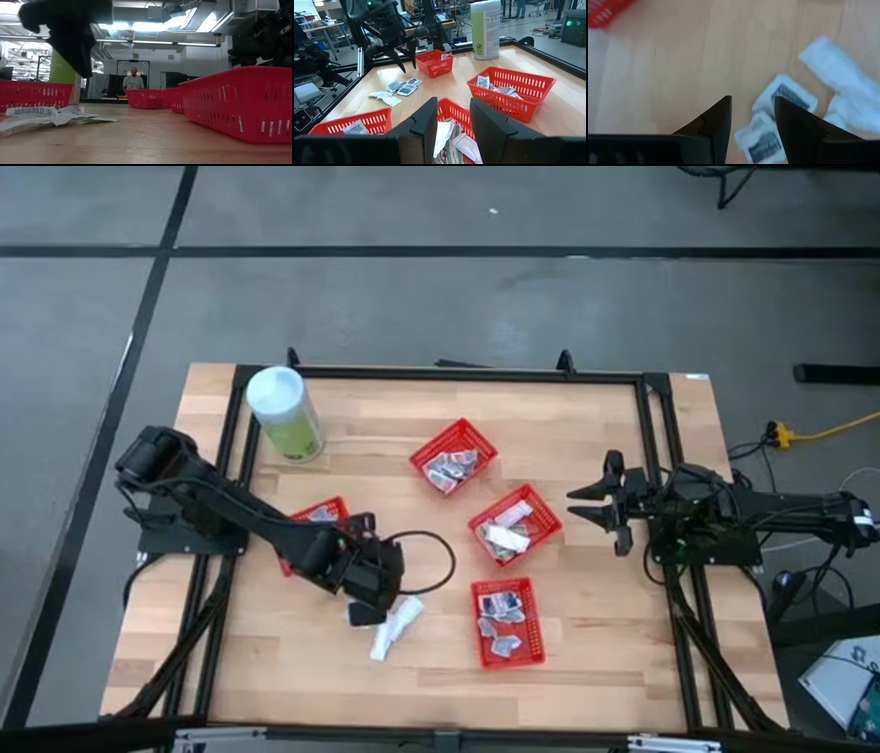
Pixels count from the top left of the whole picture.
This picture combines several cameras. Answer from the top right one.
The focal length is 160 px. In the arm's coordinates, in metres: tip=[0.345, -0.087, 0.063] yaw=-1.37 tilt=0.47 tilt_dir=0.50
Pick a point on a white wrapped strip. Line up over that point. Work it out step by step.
White wrapped strip: pixel (844, 82)
Spot straight below the gripper: (752, 99)
Offset right in the image ≈ 0.098 m
Offset up in the image ≈ 0.019 m
Image right, in the arm's axes = (cos(yaw), sin(yaw)) = (cos(-1.37), sin(-1.37)) = (0.199, -0.980)
Image up, in the arm's axes = (-sin(yaw), cos(yaw)) = (0.980, 0.199)
Move = offset right · image right + offset up · image up = 0.098 · (0.199, -0.980) + 0.019 · (0.980, 0.199) = (0.038, -0.092) m
Target = tip + move = (0.345, -0.087) + (0.038, -0.092) = (0.383, -0.179) m
Length of the move = √(0.038² + (-0.092)²) = 0.100 m
Lined up before the move (within 0.02 m)? 0.100 ≥ 0.02, so no
